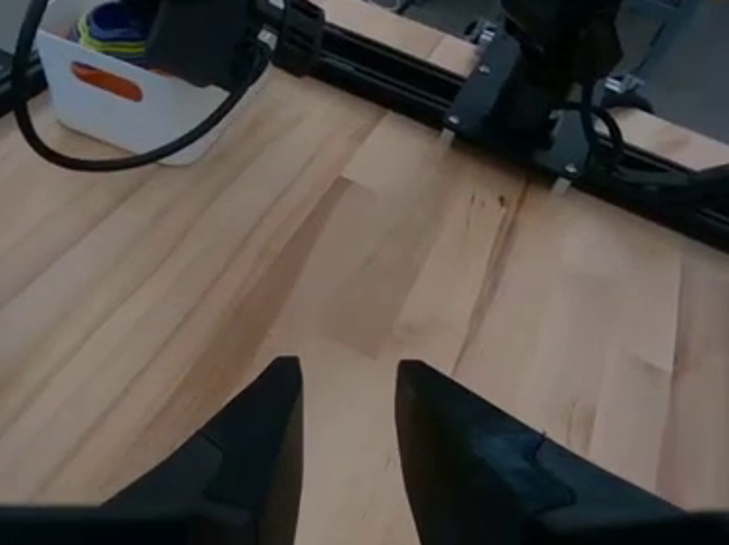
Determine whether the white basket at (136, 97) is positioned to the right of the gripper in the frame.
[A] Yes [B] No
B
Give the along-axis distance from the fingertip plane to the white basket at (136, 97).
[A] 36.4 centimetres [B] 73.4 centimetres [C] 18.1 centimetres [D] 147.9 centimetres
A
